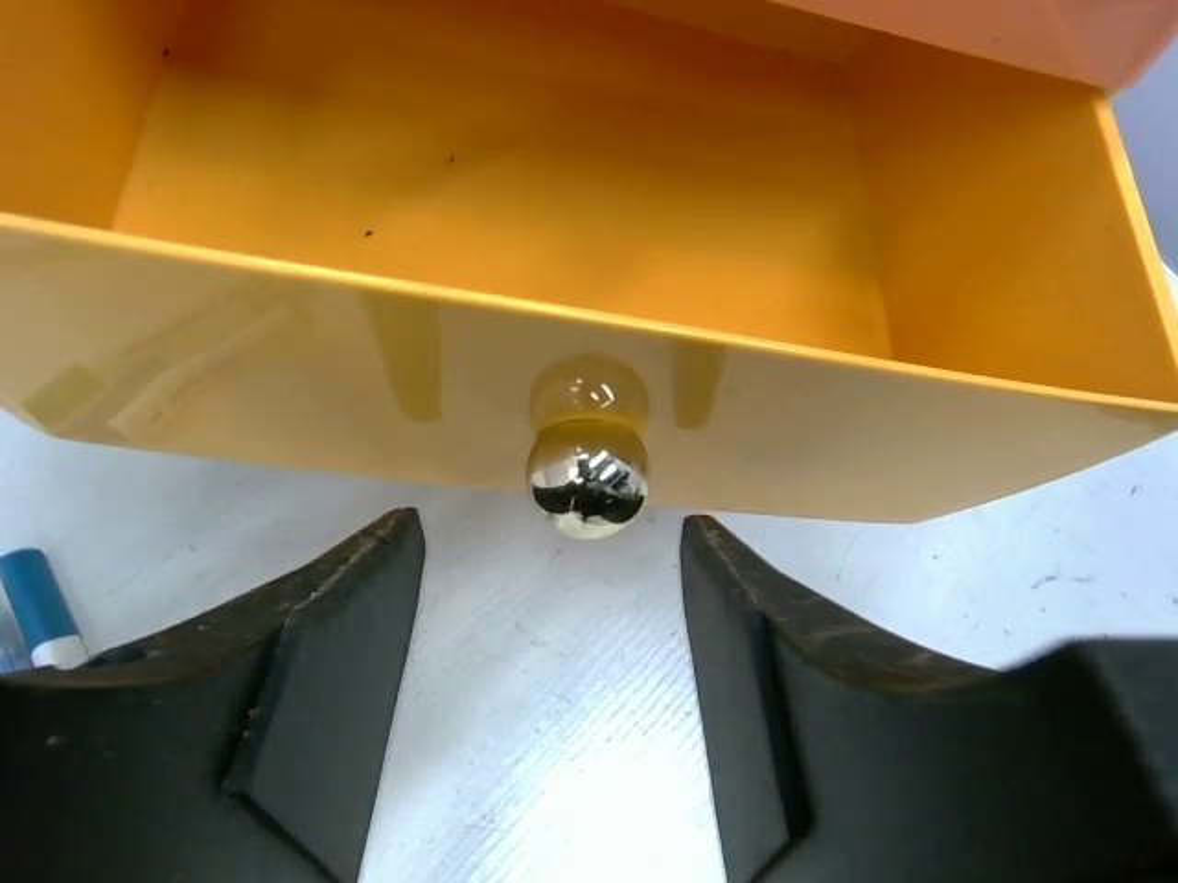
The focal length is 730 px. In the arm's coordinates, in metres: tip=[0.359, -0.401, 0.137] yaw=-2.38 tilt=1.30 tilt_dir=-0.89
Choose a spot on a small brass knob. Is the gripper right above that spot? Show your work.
Small brass knob: pixel (586, 464)
Going straight down, the gripper lands at: (549, 529)
Gap right in the image ≈ -0.001 m
Gap up in the image ≈ 0.004 m
Image right, in the arm's axes = (cos(yaw), sin(yaw)) = (cos(-2.38), sin(-2.38)) = (-0.724, -0.690)
Image up, in the arm's axes = (-sin(yaw), cos(yaw)) = (0.690, -0.724)
Move = gap right × image right + gap up × image up = -0.001 × (-0.724, -0.690) + 0.004 × (0.690, -0.724) = (0.003, -0.002) m
Goal = tip + move = (0.359, -0.401) + (0.003, -0.002) = (0.362, -0.403) m
Length of the move = √(0.003² + (-0.002)²) = 0.004 m
Lined up (within 0.02 m)? 0.004 < 0.02, so yes
